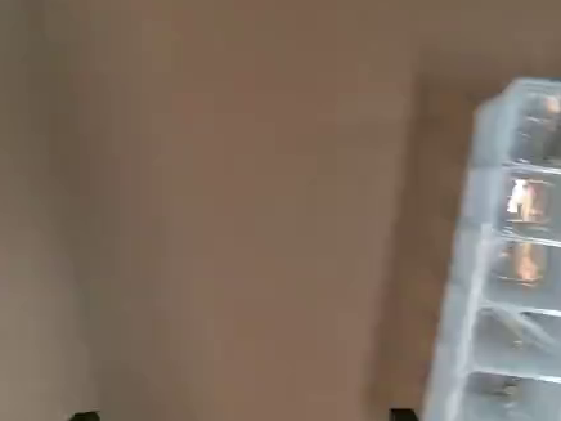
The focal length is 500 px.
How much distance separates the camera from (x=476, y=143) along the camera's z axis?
46.8 cm

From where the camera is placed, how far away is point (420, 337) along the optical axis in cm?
50.4

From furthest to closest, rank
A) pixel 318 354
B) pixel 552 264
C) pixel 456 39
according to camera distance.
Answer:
pixel 318 354 → pixel 456 39 → pixel 552 264

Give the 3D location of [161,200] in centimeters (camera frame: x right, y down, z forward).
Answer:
(-12.1, -1.0, 50.9)

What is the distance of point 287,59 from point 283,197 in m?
0.13

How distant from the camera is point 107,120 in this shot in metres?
0.51

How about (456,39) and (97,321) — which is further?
(97,321)

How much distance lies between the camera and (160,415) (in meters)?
0.53

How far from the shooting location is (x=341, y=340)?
20.09 inches

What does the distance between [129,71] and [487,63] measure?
0.34 meters

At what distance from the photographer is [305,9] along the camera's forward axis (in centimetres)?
48.3

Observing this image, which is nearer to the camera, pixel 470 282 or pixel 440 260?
pixel 470 282

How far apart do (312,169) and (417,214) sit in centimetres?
11.3

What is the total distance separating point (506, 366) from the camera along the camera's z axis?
1.328 feet

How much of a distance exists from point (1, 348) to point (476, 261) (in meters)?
0.50

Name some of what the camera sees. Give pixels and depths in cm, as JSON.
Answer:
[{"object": "opened box", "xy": [544, 277], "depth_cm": 44.9}]

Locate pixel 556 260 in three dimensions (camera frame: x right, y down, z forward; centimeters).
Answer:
(24.5, 4.5, 44.0)

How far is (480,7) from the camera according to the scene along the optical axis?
0.47 metres
